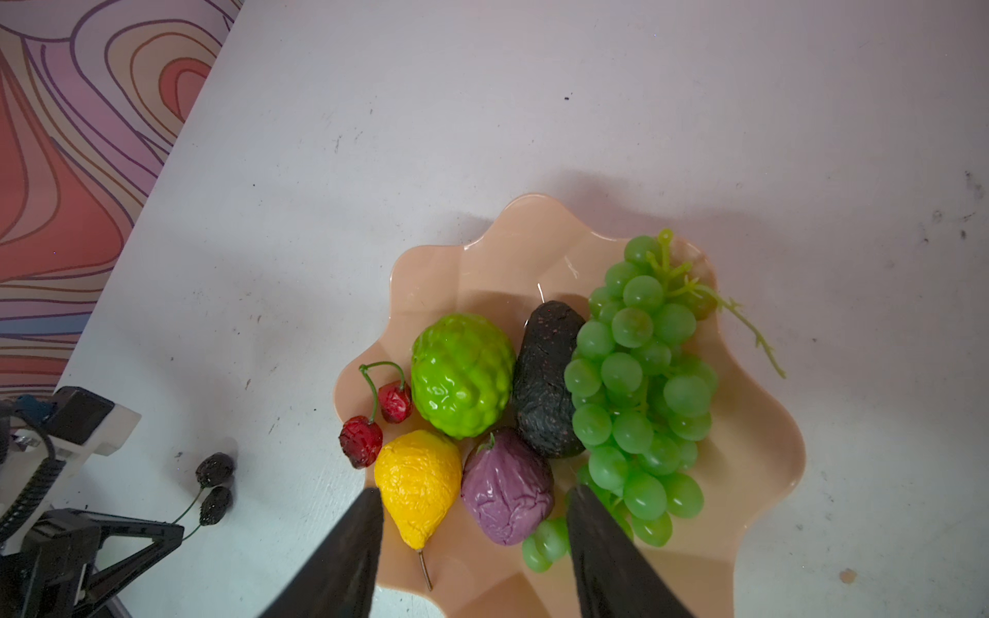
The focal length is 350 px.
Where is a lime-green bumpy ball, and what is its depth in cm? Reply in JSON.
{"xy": [460, 375], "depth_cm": 19.9}
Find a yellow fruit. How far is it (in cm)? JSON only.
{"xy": [418, 482], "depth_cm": 19.6}
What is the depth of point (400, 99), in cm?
37.5
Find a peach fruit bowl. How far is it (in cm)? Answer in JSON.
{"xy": [750, 482], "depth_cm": 16.5}
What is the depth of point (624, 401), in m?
0.174
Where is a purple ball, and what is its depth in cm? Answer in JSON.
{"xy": [505, 487], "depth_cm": 19.3}
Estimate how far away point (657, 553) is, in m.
0.186
